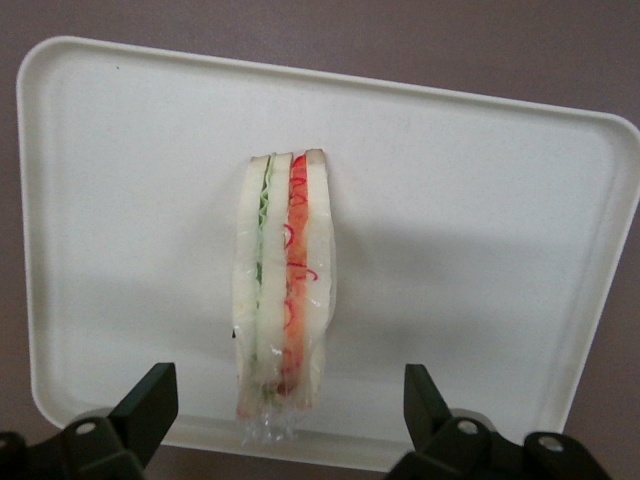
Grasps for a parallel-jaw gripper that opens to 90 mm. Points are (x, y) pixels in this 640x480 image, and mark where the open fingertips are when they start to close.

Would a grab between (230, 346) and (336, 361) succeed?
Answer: Yes

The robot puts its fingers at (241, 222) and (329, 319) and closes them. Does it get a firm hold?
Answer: No

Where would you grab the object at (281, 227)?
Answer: [[220, 289], [354, 287]]

